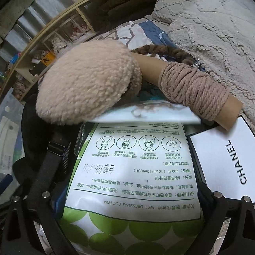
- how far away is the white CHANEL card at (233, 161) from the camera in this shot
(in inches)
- 3.5 inches, roughly.
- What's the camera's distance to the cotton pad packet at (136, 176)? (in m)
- The cotton pad packet at (136, 176) sits about 0.083 metres away.
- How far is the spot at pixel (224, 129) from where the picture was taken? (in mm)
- I'd say 115 millimetres.
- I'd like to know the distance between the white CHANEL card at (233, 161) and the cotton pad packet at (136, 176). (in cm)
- Somewhere around 10.7 centimetres.
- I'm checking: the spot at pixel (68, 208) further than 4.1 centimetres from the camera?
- yes
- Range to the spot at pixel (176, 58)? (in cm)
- Estimated at 24.3 centimetres.
